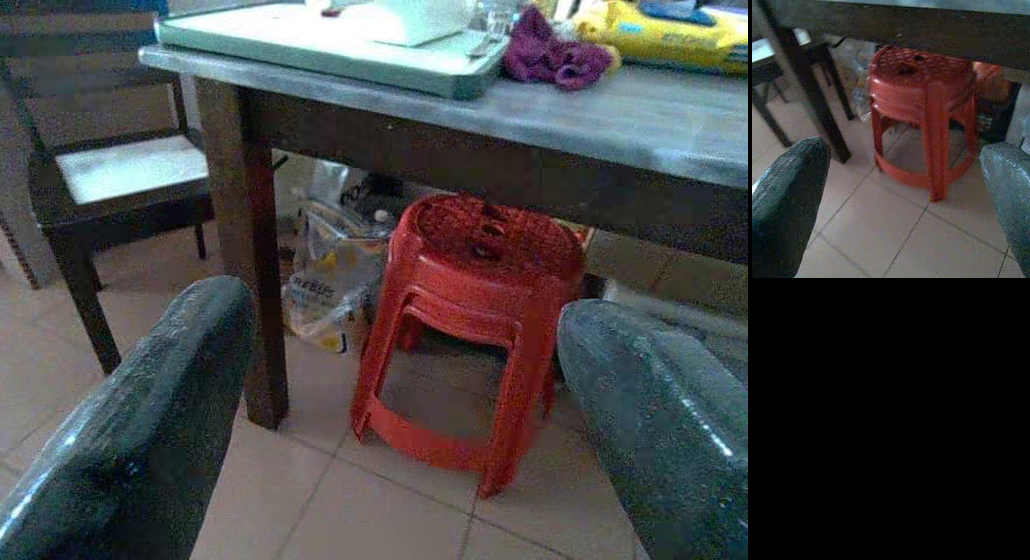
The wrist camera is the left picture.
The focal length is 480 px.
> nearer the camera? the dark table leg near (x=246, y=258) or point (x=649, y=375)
point (x=649, y=375)
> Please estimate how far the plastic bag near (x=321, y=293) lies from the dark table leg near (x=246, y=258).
39.3cm
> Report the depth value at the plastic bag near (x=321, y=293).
106.4cm
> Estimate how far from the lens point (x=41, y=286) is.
121.4cm
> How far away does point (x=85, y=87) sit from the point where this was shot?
97.0cm
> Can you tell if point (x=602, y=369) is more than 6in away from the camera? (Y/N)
N
